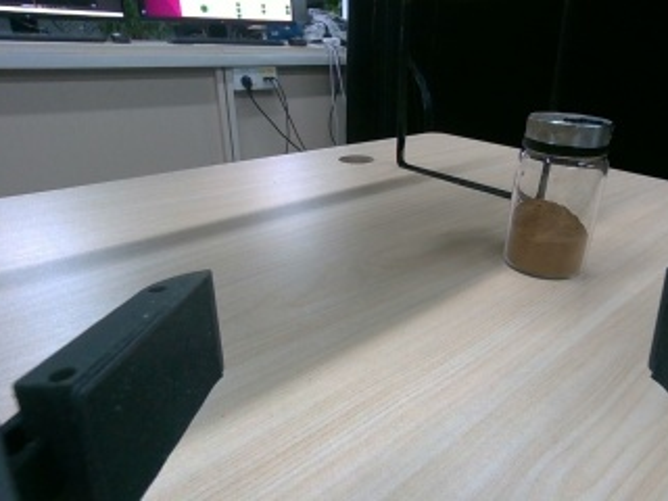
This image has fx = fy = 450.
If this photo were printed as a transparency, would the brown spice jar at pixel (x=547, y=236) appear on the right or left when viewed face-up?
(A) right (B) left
(A)
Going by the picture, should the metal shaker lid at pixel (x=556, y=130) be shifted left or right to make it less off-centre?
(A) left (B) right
(A)
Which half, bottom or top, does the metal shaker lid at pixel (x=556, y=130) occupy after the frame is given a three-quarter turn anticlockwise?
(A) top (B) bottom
(B)
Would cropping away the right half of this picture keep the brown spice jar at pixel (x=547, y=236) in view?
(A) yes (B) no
(B)
